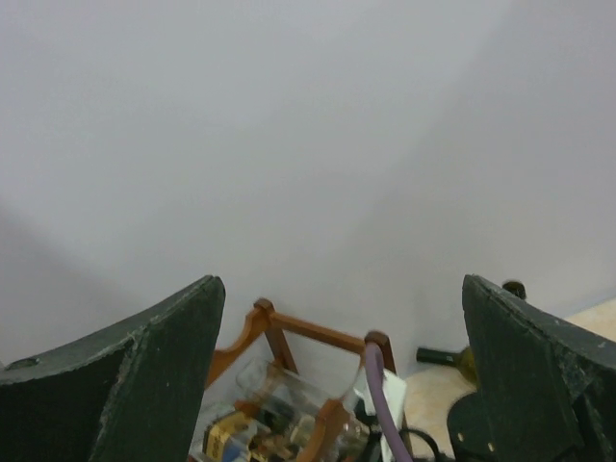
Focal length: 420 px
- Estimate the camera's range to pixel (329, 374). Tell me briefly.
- Its depth is about 30.6 inches.
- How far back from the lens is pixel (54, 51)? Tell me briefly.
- It's 19.5 inches away.
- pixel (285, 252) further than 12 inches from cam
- yes
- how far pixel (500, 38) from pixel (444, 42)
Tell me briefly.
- That's roughly 3.5 inches.
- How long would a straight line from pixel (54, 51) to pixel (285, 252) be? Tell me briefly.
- It's about 15.1 inches.
